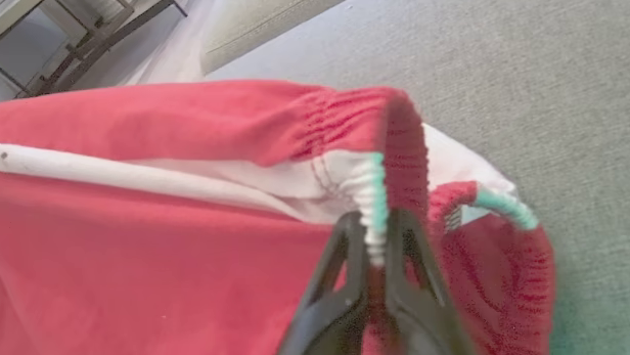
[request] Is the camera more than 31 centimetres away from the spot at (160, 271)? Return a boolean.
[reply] False
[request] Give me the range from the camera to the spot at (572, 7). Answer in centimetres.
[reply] I'd say 21.3 centimetres.
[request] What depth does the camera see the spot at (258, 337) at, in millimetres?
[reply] Its depth is about 140 millimetres.
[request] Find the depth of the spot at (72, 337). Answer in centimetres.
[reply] 19.0 centimetres, roughly.
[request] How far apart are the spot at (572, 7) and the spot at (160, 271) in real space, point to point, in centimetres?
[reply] Close to 19.9 centimetres.
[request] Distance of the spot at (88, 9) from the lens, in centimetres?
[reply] That's 312.0 centimetres.
